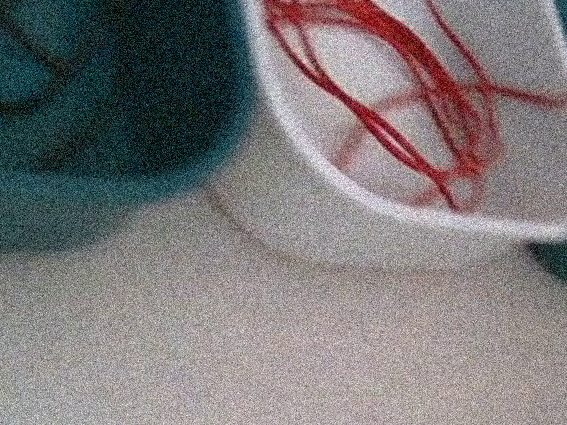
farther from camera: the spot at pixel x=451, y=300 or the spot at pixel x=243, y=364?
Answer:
the spot at pixel x=451, y=300
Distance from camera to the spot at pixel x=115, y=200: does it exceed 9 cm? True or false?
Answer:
true
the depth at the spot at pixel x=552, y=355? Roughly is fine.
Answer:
37 cm
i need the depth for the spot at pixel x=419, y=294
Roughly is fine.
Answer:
34 cm
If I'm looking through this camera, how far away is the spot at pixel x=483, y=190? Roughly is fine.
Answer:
38 cm
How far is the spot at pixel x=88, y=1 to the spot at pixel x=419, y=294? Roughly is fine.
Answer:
17 cm
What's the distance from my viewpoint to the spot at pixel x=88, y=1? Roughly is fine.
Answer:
31 cm
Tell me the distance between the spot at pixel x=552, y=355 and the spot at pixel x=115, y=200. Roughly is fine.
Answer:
24 cm
